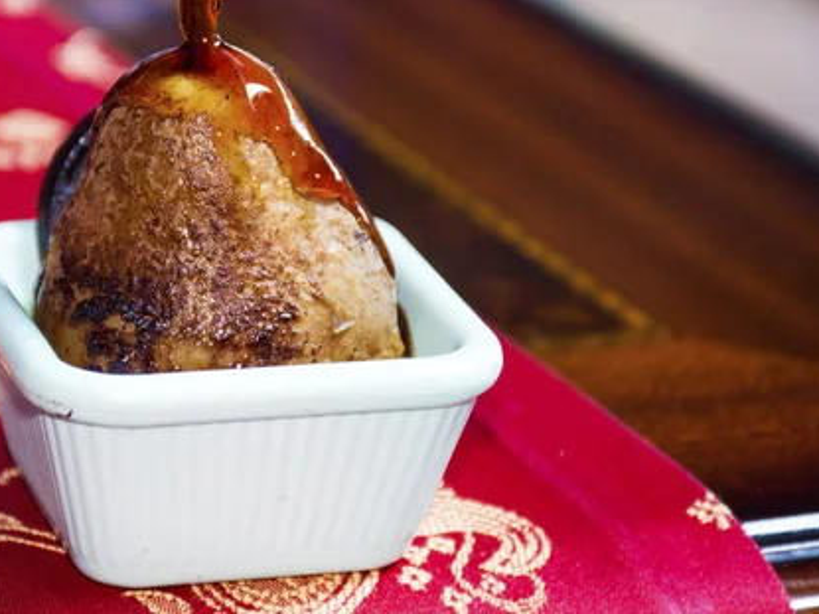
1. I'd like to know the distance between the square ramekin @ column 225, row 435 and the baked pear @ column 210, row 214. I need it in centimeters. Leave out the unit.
3.7
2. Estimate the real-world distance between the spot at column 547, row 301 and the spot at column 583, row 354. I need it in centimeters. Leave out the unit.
3.0
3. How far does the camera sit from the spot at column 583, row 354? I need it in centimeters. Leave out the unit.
51.5
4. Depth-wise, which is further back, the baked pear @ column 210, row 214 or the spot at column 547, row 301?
spot at column 547, row 301
